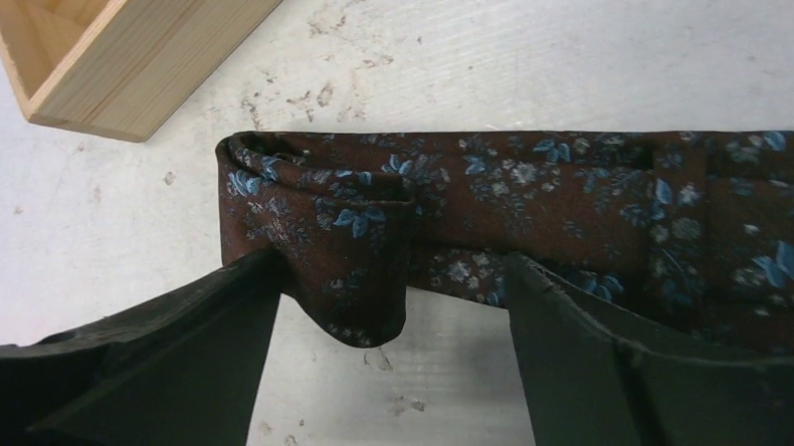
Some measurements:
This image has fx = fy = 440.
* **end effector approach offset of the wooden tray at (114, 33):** 7.9 centimeters
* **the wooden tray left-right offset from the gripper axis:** 11.0 centimeters left
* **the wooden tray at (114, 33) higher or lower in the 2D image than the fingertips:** higher
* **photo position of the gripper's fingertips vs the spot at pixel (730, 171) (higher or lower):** lower
